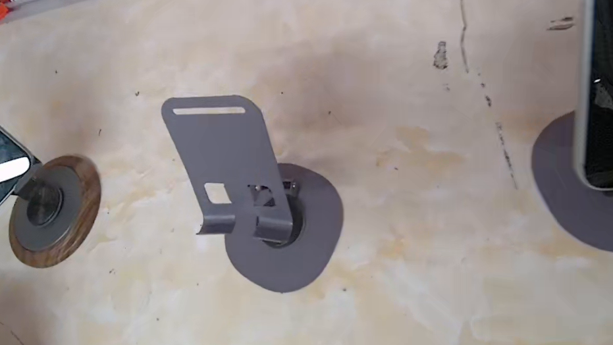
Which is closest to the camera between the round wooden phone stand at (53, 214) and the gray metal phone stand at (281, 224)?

The gray metal phone stand.

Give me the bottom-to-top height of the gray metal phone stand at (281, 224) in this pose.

115 mm.

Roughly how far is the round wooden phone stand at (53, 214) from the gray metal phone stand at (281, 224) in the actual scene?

224 mm.

